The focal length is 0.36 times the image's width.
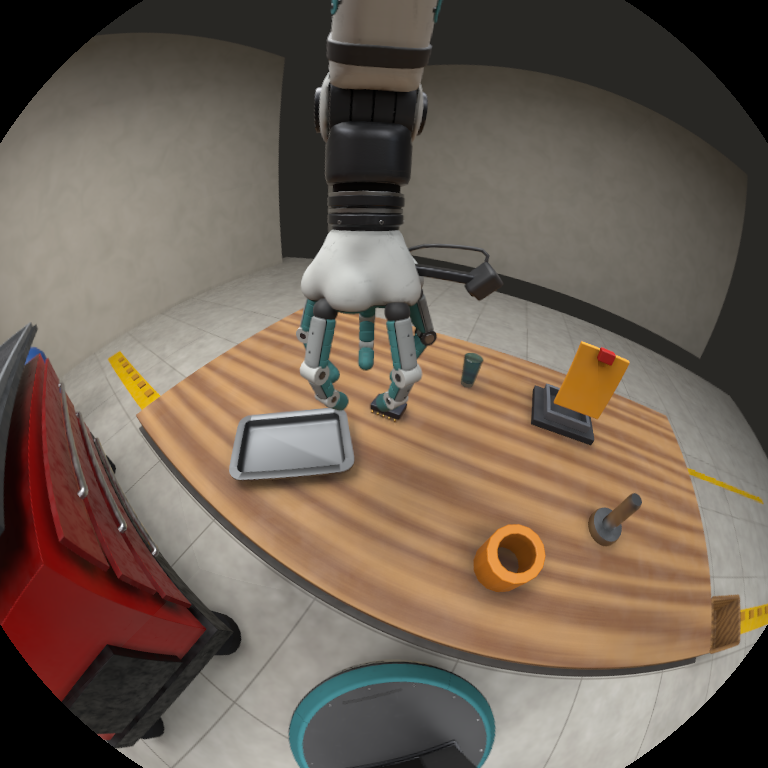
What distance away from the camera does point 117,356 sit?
2.056 meters

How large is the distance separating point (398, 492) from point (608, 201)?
6.242m

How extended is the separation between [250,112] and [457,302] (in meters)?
4.805

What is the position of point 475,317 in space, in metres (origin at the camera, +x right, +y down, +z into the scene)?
(1.056, -0.767, 2.969)

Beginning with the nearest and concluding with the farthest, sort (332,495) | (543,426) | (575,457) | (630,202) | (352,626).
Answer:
(332,495) → (575,457) → (543,426) → (352,626) → (630,202)

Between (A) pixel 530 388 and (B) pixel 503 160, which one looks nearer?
(A) pixel 530 388

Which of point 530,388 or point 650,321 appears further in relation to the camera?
point 650,321

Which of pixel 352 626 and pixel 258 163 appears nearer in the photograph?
pixel 352 626

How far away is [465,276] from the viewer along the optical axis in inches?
7.38

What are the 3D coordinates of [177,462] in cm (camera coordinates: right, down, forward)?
(-31.3, 11.9, 32.0)

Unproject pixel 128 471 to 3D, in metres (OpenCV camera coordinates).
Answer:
(-1.555, 0.533, 1.081)

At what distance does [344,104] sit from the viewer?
107 mm

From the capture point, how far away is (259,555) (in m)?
0.266

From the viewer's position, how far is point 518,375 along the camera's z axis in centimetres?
54.5

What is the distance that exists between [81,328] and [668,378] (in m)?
7.791

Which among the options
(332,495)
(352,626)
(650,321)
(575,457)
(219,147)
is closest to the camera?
(332,495)

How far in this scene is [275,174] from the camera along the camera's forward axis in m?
3.748

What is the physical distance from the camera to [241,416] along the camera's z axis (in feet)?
1.345

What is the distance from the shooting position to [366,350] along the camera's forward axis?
1.014 ft

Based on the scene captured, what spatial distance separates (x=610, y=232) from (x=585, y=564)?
6120 mm

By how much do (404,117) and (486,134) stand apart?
20.116 feet

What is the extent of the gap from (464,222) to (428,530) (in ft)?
19.604

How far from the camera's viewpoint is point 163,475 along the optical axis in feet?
3.697
